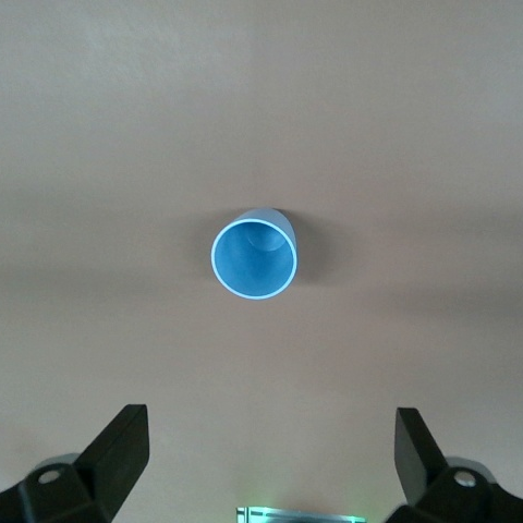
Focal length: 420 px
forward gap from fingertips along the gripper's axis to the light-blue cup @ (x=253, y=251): 32.3 cm
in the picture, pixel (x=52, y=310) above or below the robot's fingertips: above
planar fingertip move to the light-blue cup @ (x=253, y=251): left: 4.3 cm, up: 3.6 cm
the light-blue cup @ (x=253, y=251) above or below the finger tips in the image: above
